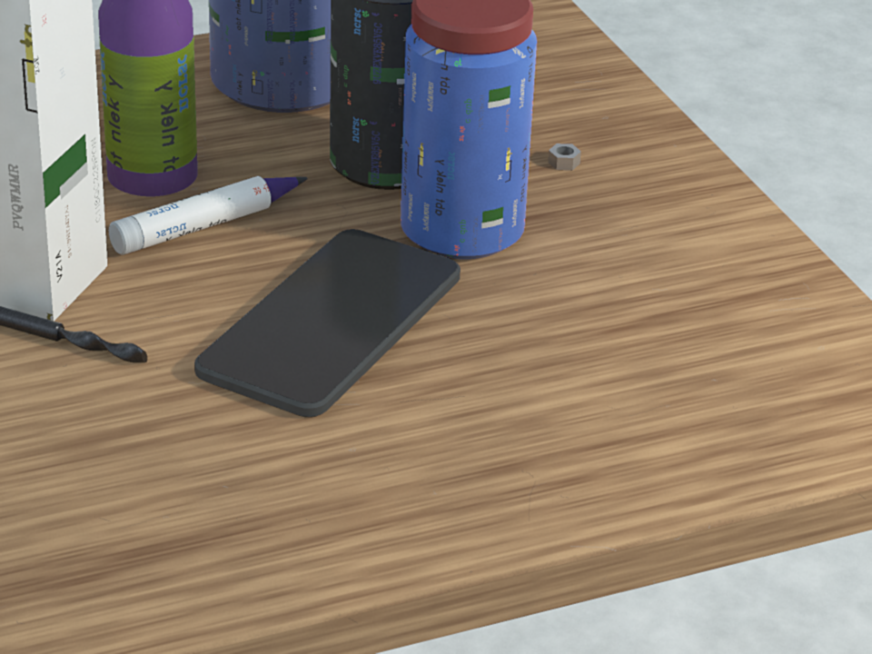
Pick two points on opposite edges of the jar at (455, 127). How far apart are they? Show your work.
Physical span ≈ 6.7 cm
Edge pixels: (403, 126), (530, 130)
Span in the image = √((530 - 403)² + (130 - 126)²) = 127 px
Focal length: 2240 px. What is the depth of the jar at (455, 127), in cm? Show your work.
Depth = focal length · physical span / span in the image = 2240 · 6.7 / 127 = 118.2 cm
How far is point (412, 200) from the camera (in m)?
1.197
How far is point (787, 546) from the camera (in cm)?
105.6
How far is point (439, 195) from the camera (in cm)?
118.3
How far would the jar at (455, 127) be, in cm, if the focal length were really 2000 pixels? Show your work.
Depth = focal length · physical span / span in the image = 2000 · 6.7 / 127 = 105.5 cm
